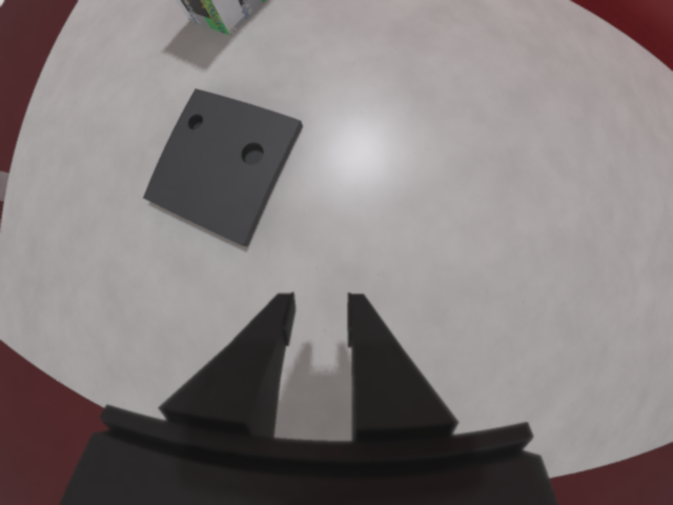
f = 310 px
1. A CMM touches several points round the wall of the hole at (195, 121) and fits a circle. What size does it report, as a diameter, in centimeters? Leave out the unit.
2
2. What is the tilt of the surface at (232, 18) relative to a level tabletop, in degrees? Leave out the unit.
90
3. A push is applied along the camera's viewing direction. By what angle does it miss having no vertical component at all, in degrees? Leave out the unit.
88
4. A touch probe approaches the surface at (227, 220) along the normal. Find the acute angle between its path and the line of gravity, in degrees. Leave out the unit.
0
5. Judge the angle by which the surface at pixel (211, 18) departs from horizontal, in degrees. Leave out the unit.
90
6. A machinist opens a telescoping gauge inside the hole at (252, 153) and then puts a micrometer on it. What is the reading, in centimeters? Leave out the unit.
2
